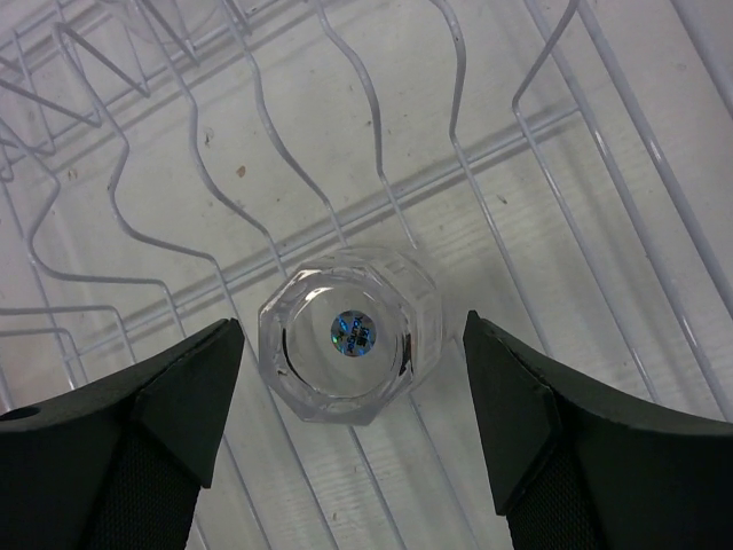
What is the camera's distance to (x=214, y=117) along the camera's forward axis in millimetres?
234

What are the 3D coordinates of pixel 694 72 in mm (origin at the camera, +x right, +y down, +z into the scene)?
(132, -85, 182)

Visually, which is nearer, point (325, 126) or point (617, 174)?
point (617, 174)

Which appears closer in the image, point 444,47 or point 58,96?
point 444,47

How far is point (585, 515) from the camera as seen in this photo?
0.067 metres

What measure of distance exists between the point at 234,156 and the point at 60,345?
152 millimetres

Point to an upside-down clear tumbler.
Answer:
[349,339]

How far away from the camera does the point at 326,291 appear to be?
12.3 cm

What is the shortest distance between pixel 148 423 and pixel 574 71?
0.207 meters

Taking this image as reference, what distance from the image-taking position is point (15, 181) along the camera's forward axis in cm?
26.4

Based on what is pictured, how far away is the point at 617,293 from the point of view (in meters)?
0.190

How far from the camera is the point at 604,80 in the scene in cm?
19.0

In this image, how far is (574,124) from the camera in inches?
7.61

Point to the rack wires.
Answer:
[377, 205]

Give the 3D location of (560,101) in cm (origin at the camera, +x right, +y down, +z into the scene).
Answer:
(8.2, -7.8, 19.4)

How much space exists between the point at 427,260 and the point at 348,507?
127 mm

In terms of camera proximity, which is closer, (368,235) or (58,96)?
(368,235)

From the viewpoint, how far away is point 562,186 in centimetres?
19.5

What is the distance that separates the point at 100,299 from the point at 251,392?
106 millimetres
